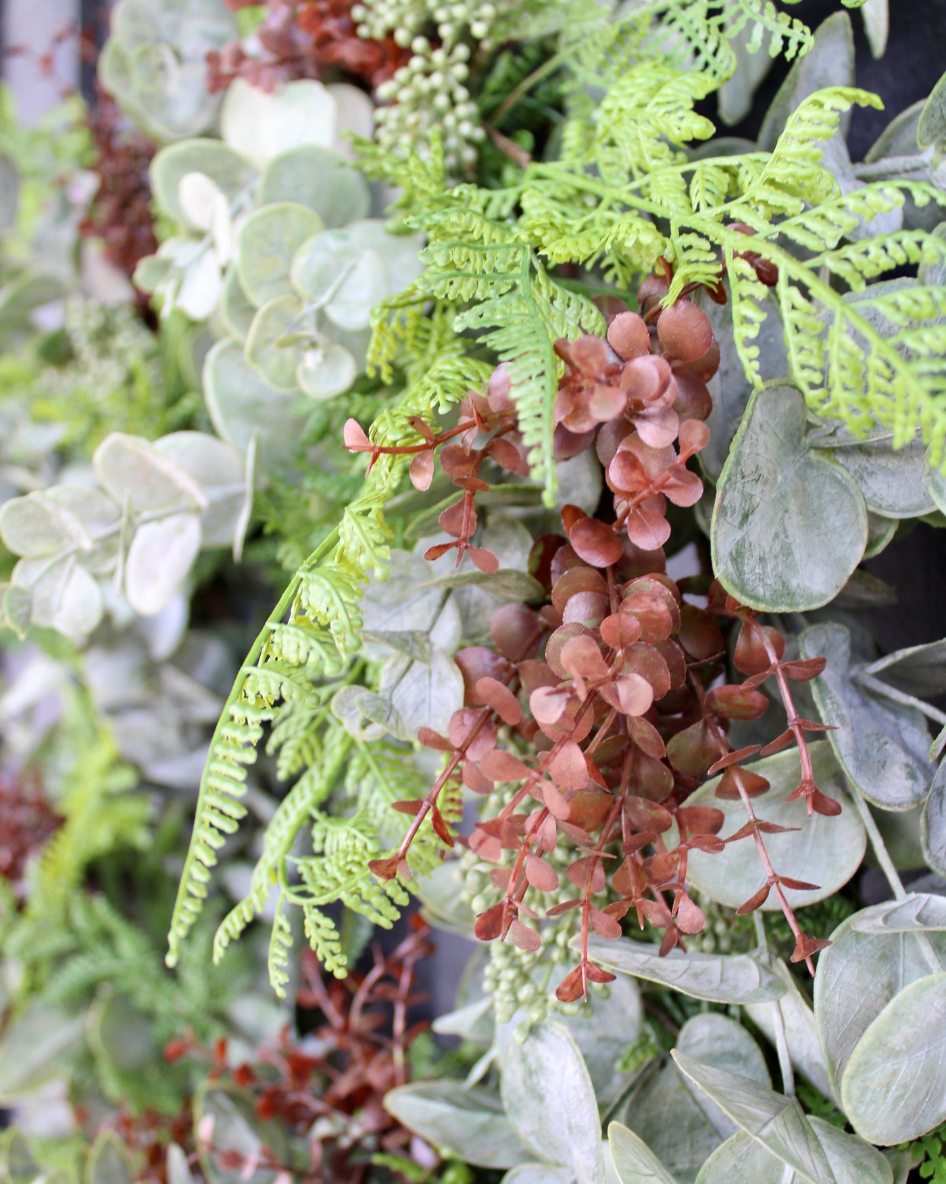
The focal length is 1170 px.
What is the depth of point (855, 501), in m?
0.322
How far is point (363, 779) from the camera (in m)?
0.370
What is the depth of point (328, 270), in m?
0.408
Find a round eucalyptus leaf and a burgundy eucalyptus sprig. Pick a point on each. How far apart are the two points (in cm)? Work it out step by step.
Round eucalyptus leaf: pixel (784, 512), depth ~ 32.0 cm
Burgundy eucalyptus sprig: pixel (605, 655), depth ~ 31.6 cm
Difference across the image ~ 6.3 cm
Depth difference = 32.0 - 31.6 = 0.4 cm
Total distance = sqrt(difference across the image**2 + depth difference**2) = sqrt(6.3**2 + 0.4**2) = 6.3 cm
